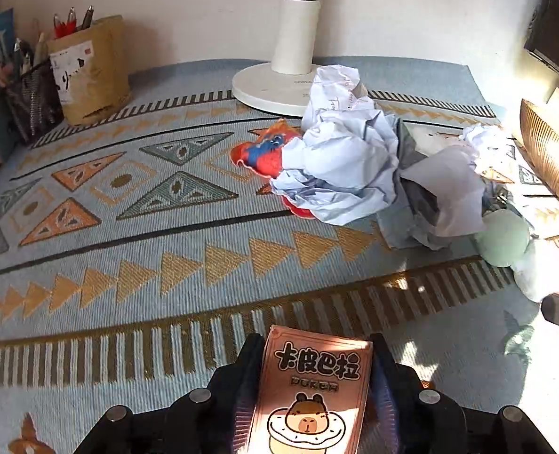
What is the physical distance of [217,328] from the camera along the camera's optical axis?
13.4cm

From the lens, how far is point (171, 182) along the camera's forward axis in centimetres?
20.5

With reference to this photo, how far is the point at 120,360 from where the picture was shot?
0.118m

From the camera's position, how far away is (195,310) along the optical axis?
14.0 centimetres

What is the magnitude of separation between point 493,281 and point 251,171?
0.194 m

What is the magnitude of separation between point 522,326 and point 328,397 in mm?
154

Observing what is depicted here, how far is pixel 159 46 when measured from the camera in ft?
1.061

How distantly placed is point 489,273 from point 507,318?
3.6 centimetres

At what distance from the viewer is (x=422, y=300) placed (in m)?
0.148

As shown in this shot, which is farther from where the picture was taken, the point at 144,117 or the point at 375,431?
the point at 144,117

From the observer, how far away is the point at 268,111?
11.15 inches

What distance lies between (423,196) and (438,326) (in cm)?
7.3

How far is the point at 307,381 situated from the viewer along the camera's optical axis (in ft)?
0.295

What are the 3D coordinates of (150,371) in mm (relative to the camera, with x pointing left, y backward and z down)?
(64, -116, 66)

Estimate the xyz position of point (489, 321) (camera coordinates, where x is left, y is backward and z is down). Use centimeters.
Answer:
(-13.0, -13.8, 5.5)

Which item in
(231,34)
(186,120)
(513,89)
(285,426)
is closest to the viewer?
(285,426)

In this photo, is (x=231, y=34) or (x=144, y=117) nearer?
(x=144, y=117)

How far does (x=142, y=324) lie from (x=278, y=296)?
74 mm

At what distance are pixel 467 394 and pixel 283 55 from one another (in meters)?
0.372

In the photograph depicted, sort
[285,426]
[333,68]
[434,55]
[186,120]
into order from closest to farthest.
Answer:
1. [285,426]
2. [333,68]
3. [186,120]
4. [434,55]

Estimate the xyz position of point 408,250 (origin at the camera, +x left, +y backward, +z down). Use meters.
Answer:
(-0.083, -0.172, 0.013)

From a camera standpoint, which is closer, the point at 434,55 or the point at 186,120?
the point at 186,120

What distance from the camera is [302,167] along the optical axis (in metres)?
0.137
